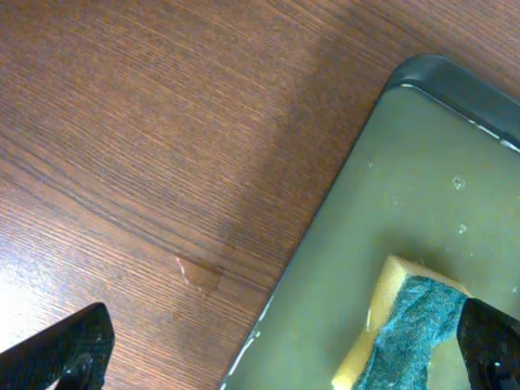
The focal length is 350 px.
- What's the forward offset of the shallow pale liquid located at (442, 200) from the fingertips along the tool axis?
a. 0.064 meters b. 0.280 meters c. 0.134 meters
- c. 0.134 meters
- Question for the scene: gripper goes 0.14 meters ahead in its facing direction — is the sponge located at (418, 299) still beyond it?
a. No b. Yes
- a. No
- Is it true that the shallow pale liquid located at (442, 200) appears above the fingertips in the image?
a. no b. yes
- b. yes
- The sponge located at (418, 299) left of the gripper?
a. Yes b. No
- b. No
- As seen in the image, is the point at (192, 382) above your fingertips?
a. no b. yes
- a. no
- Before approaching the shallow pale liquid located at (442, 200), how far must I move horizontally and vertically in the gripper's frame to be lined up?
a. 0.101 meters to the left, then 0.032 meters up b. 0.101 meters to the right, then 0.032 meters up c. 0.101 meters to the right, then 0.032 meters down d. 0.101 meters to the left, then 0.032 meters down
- c. 0.101 meters to the right, then 0.032 meters down
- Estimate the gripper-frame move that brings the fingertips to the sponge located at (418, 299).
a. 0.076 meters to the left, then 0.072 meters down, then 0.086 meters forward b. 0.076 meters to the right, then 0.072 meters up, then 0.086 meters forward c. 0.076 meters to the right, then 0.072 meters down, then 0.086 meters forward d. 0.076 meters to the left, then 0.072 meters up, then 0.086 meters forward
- c. 0.076 meters to the right, then 0.072 meters down, then 0.086 meters forward
